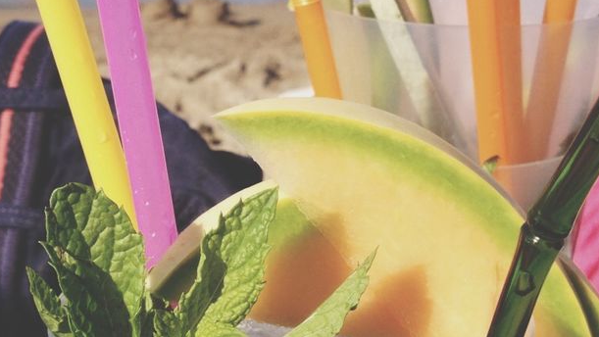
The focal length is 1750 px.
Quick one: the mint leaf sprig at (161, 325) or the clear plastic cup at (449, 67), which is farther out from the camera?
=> The clear plastic cup.
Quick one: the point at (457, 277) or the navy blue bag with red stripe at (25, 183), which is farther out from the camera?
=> The navy blue bag with red stripe at (25, 183).
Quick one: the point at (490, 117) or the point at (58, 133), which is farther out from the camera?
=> The point at (58, 133).
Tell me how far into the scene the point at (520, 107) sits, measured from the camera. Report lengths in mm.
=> ~477 mm.
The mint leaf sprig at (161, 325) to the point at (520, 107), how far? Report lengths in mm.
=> ~160 mm.
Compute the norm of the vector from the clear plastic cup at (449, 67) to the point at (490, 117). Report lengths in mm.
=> ~22 mm.
